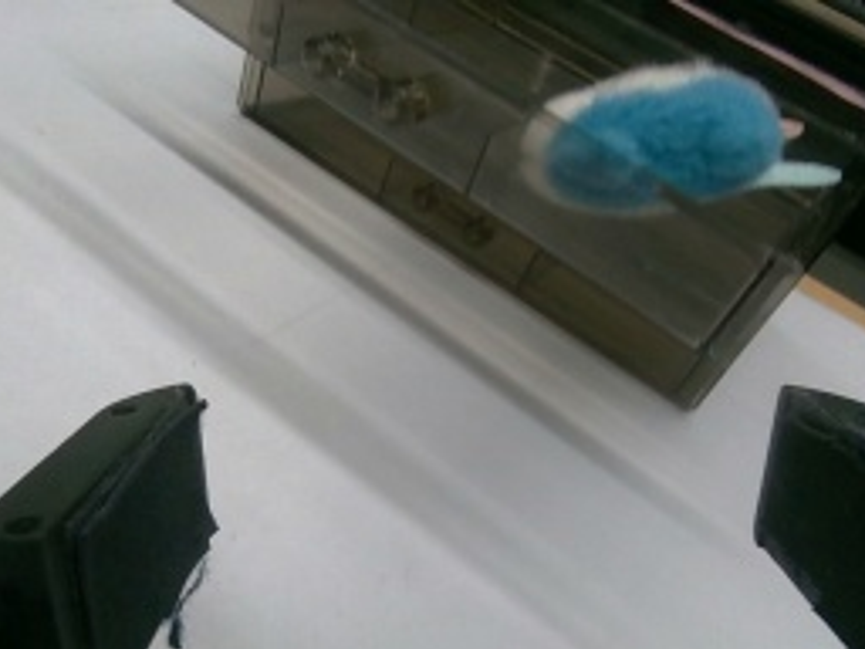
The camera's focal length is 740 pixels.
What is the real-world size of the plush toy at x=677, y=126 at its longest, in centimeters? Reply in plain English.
At full length, the plush toy at x=677, y=126 measures close to 6.2 cm.

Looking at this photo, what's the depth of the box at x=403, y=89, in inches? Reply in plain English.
The box at x=403, y=89 is at a depth of 7.2 in.

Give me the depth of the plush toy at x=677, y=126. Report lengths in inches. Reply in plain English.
The plush toy at x=677, y=126 is at a depth of 6.7 in.

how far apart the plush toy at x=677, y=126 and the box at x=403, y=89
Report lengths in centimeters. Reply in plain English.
The real-world distance between the plush toy at x=677, y=126 and the box at x=403, y=89 is approximately 6.7 cm.

